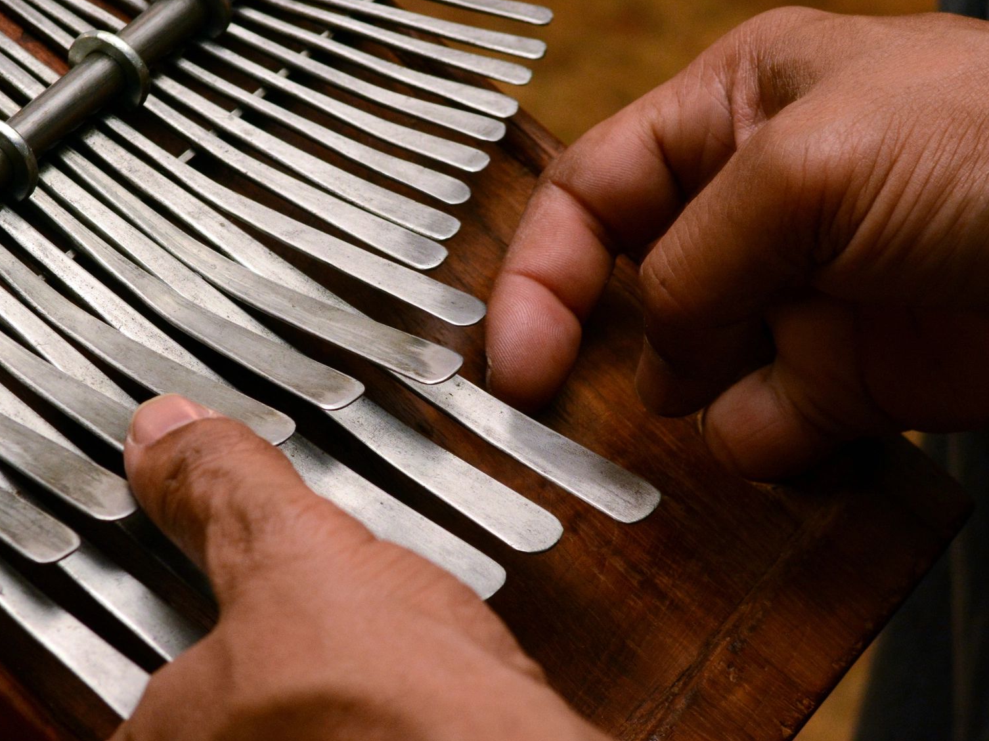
Question: How long is the metal tine located at (460, 392) physically?
A) 13.4 cm
B) 27.1 cm
C) 6.6 cm
Answer: A) 13.4 cm

Question: How far is the metal tine located at (460, 392) from where the picture was taken?
A) 7.5 cm
B) 35.5 cm
C) 16.3 cm
D) 77.5 cm
Answer: B) 35.5 cm

